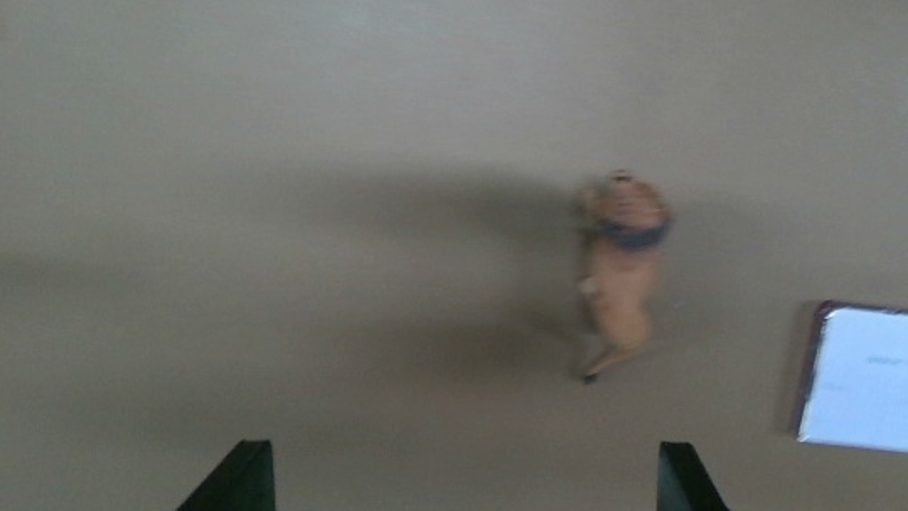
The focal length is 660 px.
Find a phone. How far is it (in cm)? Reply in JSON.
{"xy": [876, 380], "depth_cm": 38.8}
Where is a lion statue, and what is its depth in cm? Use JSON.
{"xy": [624, 270], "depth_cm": 32.0}
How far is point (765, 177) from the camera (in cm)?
36.8
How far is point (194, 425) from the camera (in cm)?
36.9
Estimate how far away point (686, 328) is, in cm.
38.1
